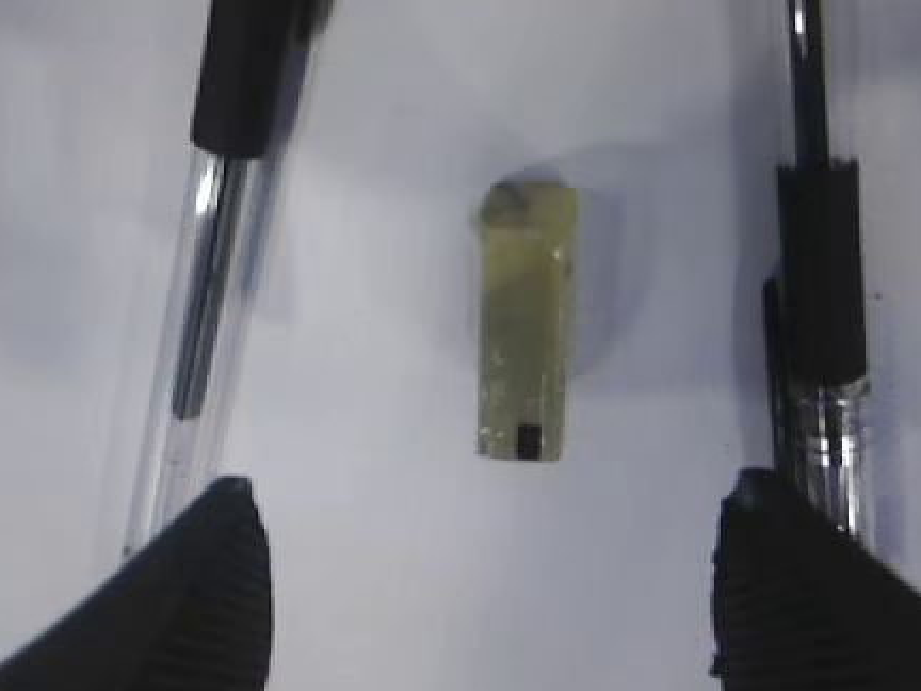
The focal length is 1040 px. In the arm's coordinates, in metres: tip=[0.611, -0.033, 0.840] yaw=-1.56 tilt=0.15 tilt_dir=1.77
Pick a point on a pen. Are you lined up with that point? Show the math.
Pen: at (815, 301)
Going straight down, the gripper lands at: (499, 429)
Gap right in the picture: about 0.040 m
Gap up in the picture: about 0.014 m
Picture right, in the arm's axes = (cos(yaw), sin(yaw)) = (cos(-1.56), sin(-1.56)) = (0.011, -1.000)
Picture up, in the arm's axes = (-sin(yaw), cos(yaw)) = (1.000, 0.011)
Move = gap right * picture right + gap up * picture up = 0.040 * (0.011, -1.000) + 0.014 * (1.000, 0.011) = (0.014, -0.040) m
Target = tip + move = (0.611, -0.033) + (0.014, -0.040) = (0.625, -0.073) m
Length of the move = sqrt(0.014^2 + (-0.040)^2) = 0.042 m
Lined up (within 0.02 m)? 0.042 >= 0.02, so no
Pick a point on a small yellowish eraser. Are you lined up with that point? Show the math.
Small yellowish eraser: at (525, 216)
Going straight down, the gripper lands at: (499, 429)
Gap right in the picture: about 0.002 m
Gap up in the picture: about 0.026 m
Picture right, in the arm's axes = (cos(yaw), sin(yaw)) = (cos(-1.56), sin(-1.56)) = (0.011, -1.000)
Picture up, in the arm's axes = (-sin(yaw), cos(yaw)) = (1.000, 0.011)
Move = gap right * picture right + gap up * picture up = 0.002 * (0.011, -1.000) + 0.026 * (1.000, 0.011) = (0.026, -0.002) m
Target = tip + move = (0.611, -0.033) + (0.026, -0.002) = (0.637, -0.035) m
Length of the move = sqrt(0.026^2 + (-0.002)^2) = 0.026 m
Lined up (within 0.02 m)? 0.026 >= 0.02, so no
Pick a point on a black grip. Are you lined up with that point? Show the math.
Black grip: at (819, 197)
Going straight down, the gripper lands at: (499, 429)
Gap right in the picture: about 0.039 m
Gap up in the picture: about 0.028 m
Picture right, in the arm's axes = (cos(yaw), sin(yaw)) = (cos(-1.56), sin(-1.56)) = (0.011, -1.000)
Picture up, in the arm's axes = (-sin(yaw), cos(yaw)) = (1.000, 0.011)
Move = gap right * picture right + gap up * picture up = 0.039 * (0.011, -1.000) + 0.028 * (1.000, 0.011) = (0.028, -0.039) m
Target = tip + move = (0.611, -0.033) + (0.028, -0.039) = (0.639, -0.072) m
Length of the move = sqrt(0.028^2 + (-0.039)^2) = 0.048 m
Lined up (within 0.02 m)? 0.048 >= 0.02, so no
